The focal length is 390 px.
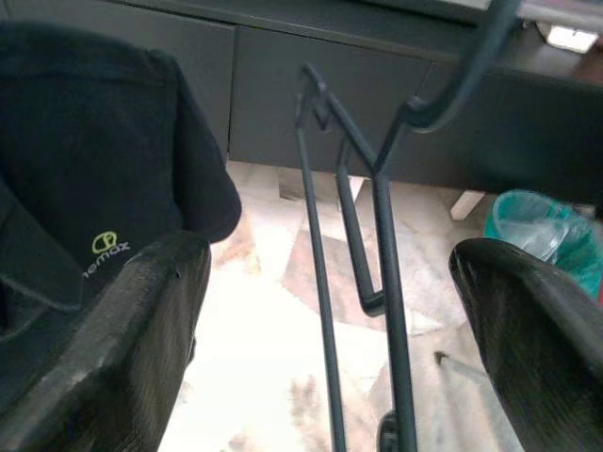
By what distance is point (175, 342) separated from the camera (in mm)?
72

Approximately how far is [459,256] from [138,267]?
0.07 metres

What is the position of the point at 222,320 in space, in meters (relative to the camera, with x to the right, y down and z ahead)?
(-0.191, 0.219, 0.882)

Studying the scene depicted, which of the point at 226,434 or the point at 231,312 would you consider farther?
the point at 231,312

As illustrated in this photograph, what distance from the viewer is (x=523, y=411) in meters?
0.07

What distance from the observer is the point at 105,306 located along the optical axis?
0.204ft

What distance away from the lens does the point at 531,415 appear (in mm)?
68

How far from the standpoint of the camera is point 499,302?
7.7cm

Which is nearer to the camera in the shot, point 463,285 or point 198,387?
point 463,285

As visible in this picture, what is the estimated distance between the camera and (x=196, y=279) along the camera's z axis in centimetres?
8.2

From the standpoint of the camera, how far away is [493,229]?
891 mm

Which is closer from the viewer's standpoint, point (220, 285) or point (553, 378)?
point (553, 378)

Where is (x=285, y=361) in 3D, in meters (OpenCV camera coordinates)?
(-0.047, 0.300, 0.849)

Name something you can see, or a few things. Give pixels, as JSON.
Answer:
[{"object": "black hanger", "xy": [377, 234]}]

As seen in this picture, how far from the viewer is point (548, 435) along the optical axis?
64 mm

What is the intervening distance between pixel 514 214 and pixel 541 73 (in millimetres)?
332

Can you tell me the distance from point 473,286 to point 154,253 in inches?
2.75
